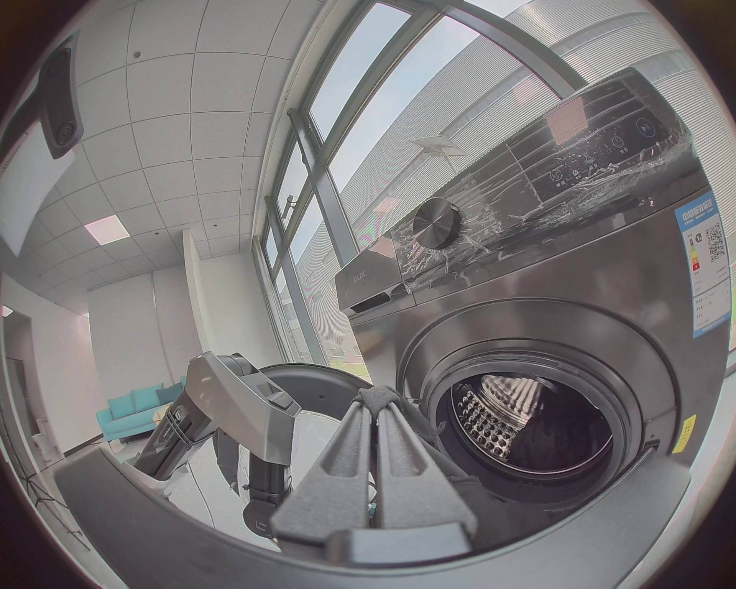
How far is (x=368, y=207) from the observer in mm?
1296

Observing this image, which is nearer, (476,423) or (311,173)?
(476,423)

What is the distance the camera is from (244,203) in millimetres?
2703

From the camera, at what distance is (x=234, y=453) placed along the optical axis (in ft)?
0.976

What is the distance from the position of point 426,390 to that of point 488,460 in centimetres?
23.4

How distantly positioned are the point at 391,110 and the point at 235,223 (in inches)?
127.48

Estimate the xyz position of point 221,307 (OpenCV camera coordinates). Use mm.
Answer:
(-2829, 263, 3294)

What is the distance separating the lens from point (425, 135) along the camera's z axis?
836mm

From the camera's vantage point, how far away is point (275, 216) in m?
2.739

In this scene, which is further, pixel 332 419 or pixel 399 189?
pixel 399 189

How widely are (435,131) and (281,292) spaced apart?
3.409 meters

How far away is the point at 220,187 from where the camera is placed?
7.103 ft

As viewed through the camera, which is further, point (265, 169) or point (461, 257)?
point (265, 169)

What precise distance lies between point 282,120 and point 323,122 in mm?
726

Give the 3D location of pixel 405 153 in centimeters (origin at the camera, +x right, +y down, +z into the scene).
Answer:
(20.7, -78.1, 96.0)

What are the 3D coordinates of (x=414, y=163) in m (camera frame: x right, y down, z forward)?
(0.243, -0.694, 0.936)

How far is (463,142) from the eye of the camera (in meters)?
0.698

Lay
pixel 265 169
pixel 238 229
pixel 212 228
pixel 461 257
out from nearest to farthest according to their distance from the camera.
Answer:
pixel 461 257 → pixel 265 169 → pixel 212 228 → pixel 238 229

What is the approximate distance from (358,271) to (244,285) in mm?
4114

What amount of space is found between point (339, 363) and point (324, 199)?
5.706ft

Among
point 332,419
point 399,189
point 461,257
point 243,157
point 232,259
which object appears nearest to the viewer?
point 461,257

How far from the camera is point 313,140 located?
61.18 inches

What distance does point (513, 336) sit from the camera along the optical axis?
19.1cm
